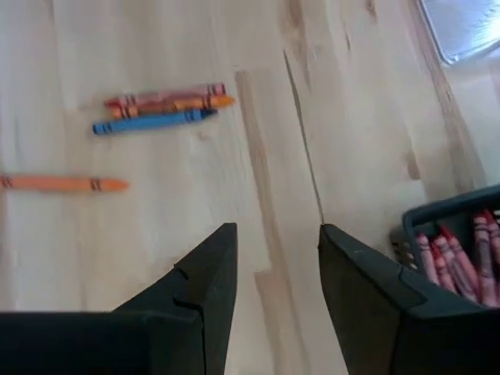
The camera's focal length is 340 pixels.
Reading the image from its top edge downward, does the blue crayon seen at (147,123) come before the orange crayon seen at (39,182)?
yes
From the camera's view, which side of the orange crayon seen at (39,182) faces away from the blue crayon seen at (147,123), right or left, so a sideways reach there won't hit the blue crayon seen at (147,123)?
left
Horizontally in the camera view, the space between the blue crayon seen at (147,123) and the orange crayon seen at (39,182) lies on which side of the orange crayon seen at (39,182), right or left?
right
